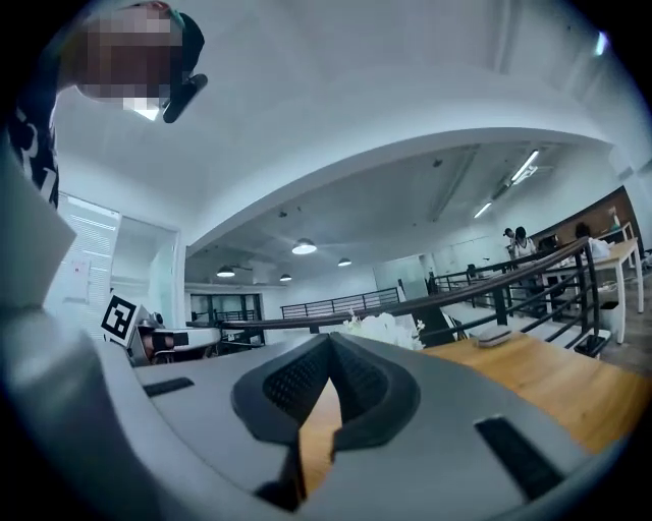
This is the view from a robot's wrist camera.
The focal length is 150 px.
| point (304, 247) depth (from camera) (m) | 3.2 |
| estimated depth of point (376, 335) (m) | 0.3 |
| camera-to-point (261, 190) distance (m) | 1.4 |
